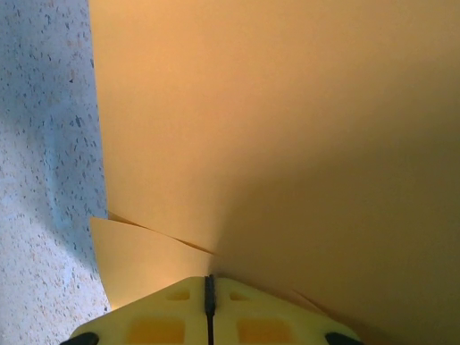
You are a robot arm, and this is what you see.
Q1. Give the sideways, vertical and forward/back distances from the fingertips to the paper @ (295, 96). Measure in inches. Format: JSON Positive means right and up and forward.
A1. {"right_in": 0.6, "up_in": 2.1, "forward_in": 0.0}

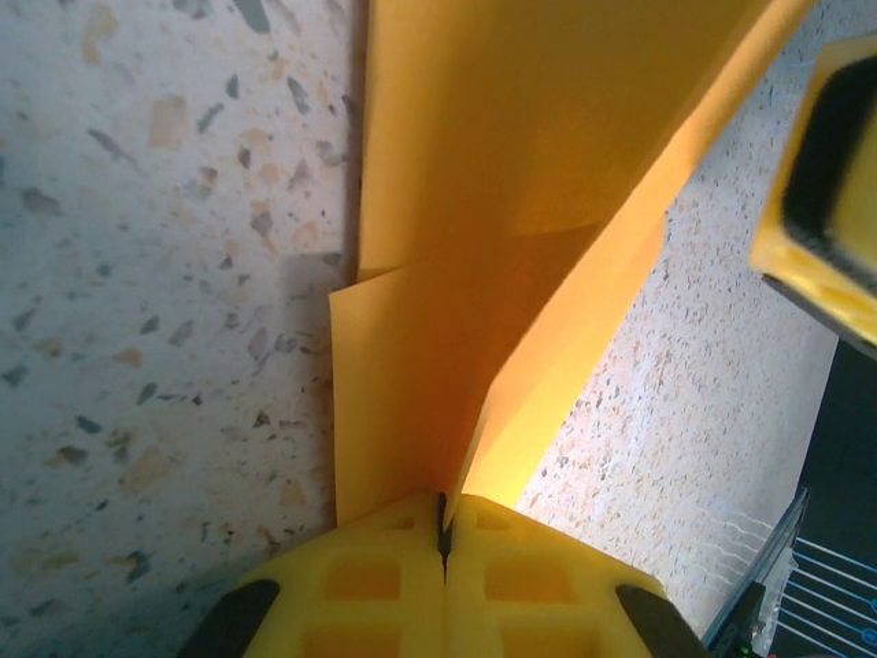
Q2. Give the sideways, vertical and forward/back distances from the fingertips to the paper @ (537, 130). Measure in inches. Format: JSON Use signs: + is right and up and forward.
A2. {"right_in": 0.5, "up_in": 2.5, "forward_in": 0.8}

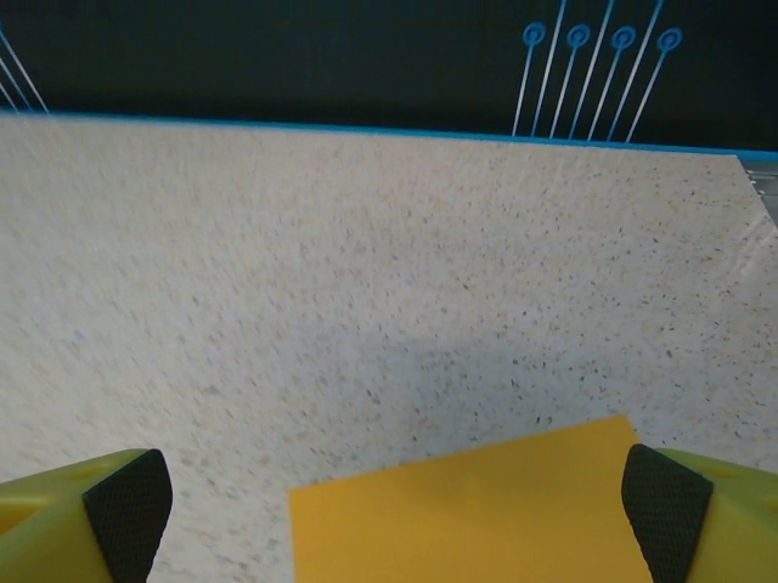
Q3. Give the sideways, vertical and forward/back distances from the fingertips to the paper @ (528, 509). Measure in inches. Format: JSON Count right and up and forward as positive.
A3. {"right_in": 2.7, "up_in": -5.3, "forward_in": 4.1}

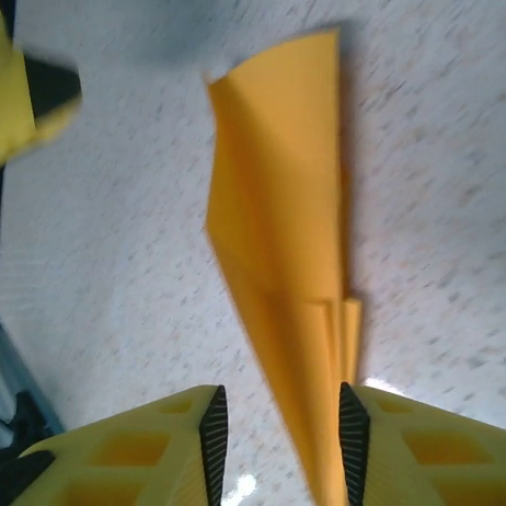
Q4. Give the sideways, vertical and forward/back distances from the fingertips to the paper @ (277, 202). Measure in inches. Format: JSON Positive means right and up and forward.
A4. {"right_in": -0.1, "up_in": 0.2, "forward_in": 4.4}

